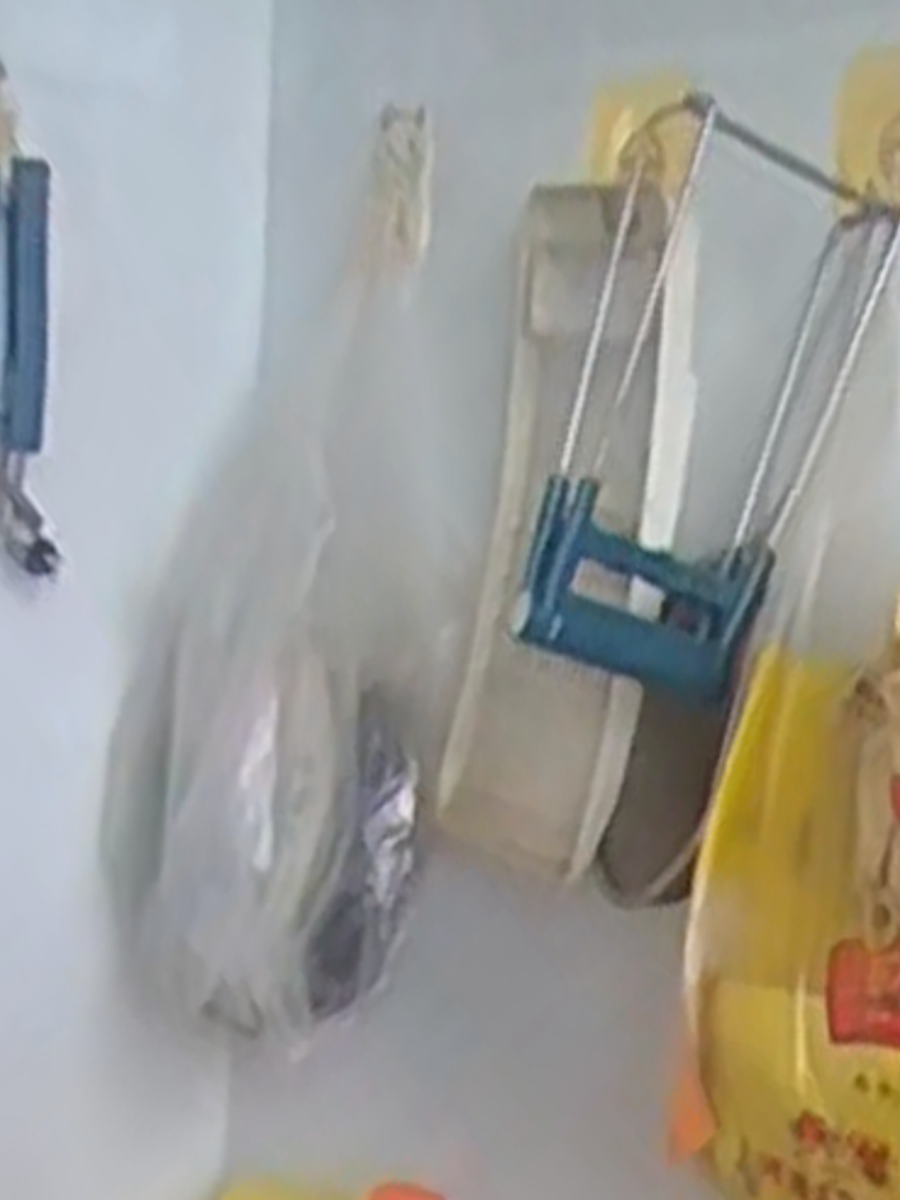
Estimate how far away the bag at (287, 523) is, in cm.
78.6
